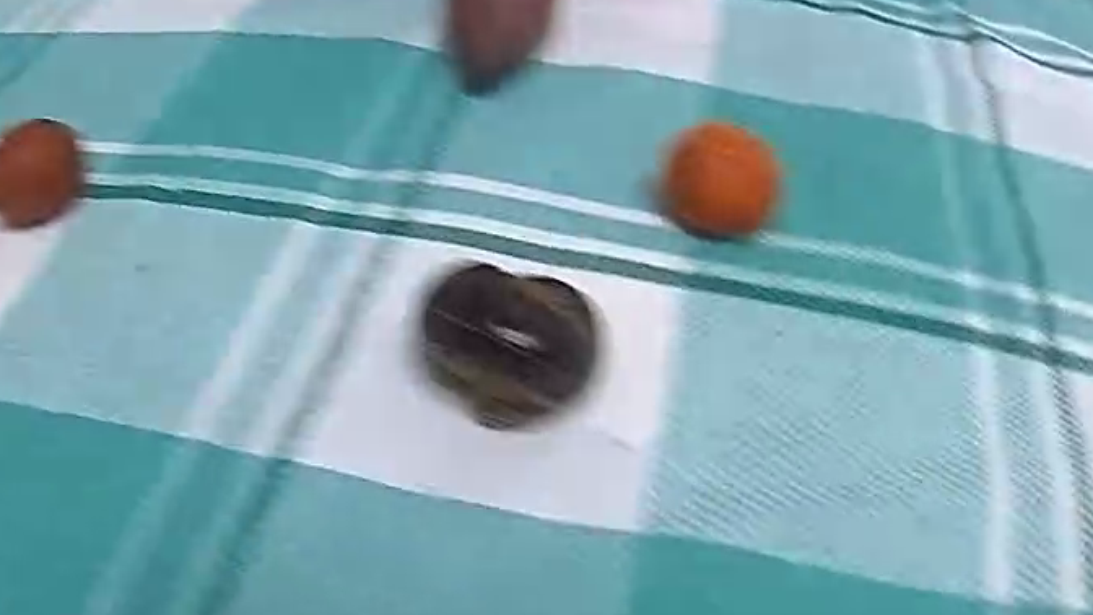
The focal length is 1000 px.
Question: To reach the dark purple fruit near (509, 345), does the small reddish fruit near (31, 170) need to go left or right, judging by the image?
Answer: right

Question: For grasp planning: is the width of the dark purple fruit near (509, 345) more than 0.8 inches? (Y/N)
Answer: Y

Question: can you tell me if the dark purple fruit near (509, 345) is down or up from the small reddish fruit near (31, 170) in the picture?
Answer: down

